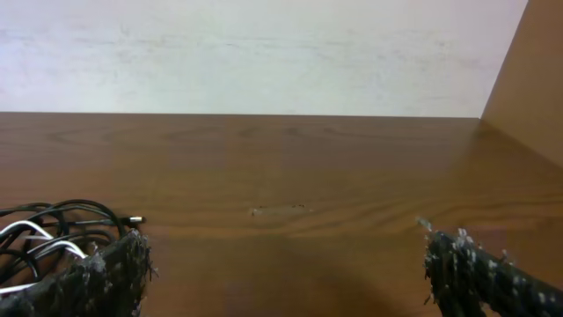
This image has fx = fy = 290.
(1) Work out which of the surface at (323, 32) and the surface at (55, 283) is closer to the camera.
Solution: surface at (55, 283)
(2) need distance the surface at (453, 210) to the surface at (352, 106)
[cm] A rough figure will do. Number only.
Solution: 32
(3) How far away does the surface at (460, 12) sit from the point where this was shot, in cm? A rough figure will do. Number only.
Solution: 55
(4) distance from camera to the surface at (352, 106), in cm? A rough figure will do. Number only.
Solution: 63
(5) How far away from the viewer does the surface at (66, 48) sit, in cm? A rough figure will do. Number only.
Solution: 52
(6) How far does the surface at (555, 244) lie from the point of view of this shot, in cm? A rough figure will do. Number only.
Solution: 34
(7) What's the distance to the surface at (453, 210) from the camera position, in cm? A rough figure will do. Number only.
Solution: 38
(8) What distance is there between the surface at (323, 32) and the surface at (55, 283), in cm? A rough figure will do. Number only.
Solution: 57
